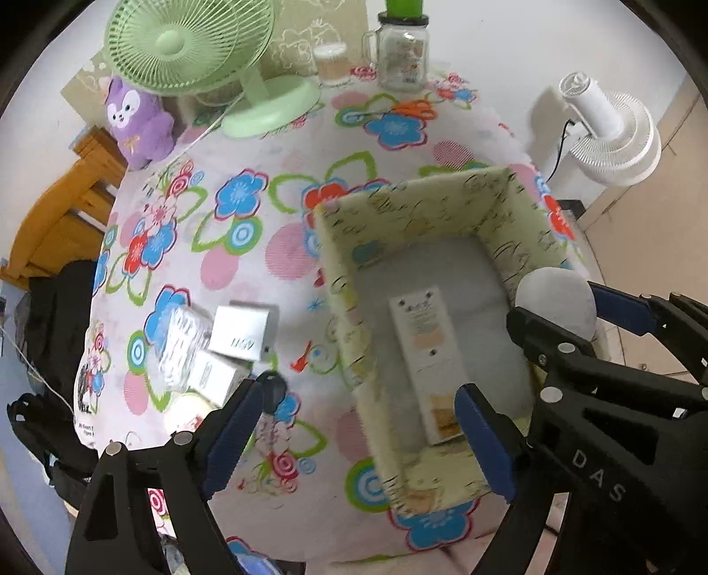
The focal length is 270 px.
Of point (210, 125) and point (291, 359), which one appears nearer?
point (291, 359)

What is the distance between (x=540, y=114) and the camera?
0.48m

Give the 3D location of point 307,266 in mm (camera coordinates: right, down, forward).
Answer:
(-49, -41, 262)

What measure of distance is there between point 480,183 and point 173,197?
0.41 metres

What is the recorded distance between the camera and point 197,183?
0.32m

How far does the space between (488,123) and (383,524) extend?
0.52 metres

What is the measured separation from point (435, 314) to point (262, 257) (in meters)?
0.18

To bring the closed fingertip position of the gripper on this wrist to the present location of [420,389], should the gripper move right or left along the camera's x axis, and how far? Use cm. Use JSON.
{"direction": "right", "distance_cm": 4.8}

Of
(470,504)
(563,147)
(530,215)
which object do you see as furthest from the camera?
(563,147)

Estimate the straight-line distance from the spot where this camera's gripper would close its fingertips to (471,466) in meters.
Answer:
0.10

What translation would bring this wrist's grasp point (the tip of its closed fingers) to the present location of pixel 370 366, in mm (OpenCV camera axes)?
(8, -2, 21)

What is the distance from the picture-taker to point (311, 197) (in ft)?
0.93

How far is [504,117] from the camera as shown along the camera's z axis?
0.51 meters

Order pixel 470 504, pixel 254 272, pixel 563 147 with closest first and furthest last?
pixel 470 504 → pixel 254 272 → pixel 563 147

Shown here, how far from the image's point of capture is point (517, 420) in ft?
0.59

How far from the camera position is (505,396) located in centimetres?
20.3

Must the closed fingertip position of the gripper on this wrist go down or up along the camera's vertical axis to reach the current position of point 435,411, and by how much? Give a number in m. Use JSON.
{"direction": "down", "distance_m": 0.042}

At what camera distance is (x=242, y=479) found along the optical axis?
0.21 m

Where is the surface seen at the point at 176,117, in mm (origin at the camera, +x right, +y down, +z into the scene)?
(-375, -398, 364)

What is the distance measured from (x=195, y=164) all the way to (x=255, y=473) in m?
0.44

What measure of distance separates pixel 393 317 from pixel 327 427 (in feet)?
0.37

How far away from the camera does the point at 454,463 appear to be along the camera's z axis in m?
0.15

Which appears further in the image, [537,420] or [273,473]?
[273,473]

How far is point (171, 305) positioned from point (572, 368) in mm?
327

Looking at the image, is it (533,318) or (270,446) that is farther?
(270,446)

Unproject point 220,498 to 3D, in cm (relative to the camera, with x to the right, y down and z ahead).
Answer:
(-14.5, 20.1, 21.0)

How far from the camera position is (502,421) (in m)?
0.08
